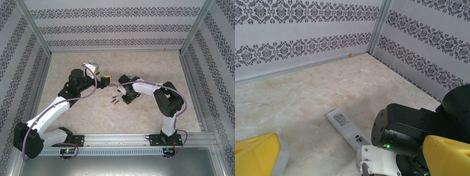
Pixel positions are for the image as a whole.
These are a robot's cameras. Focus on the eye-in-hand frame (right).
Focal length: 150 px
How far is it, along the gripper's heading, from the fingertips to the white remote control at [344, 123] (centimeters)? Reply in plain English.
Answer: Along the gripper's pointing direction, the white remote control at [344, 123] lies ahead of the fingertips by 25.8 cm.
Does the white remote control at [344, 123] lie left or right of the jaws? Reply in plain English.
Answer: The white remote control at [344, 123] is positioned to the gripper's left.
